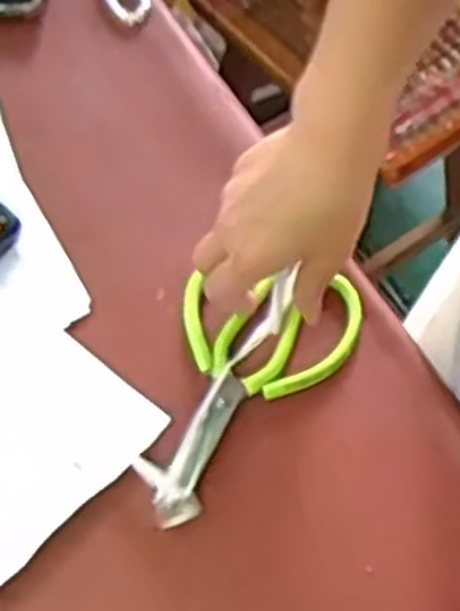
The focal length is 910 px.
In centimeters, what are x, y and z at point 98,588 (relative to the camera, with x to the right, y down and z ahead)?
(-7.6, 16.5, 52.4)

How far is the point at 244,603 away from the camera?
51.9cm

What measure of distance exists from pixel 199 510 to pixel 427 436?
0.504 ft

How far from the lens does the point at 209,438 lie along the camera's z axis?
1.848 feet

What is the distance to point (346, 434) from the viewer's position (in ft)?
1.876

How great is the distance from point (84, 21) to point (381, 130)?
1.163ft

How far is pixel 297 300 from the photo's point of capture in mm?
585

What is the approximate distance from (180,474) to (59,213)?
0.218 metres

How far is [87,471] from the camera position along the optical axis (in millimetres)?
559

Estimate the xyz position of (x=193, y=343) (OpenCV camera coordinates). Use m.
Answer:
(-0.022, 0.025, 0.579)

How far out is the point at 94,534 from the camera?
0.537 meters

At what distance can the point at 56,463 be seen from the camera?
564 mm

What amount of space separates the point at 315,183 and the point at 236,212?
0.054 meters

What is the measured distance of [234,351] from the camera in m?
0.588

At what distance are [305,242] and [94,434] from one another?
0.184 meters

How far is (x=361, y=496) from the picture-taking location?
0.550m

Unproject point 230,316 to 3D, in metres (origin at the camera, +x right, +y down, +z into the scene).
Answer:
(0.001, 0.008, 0.600)
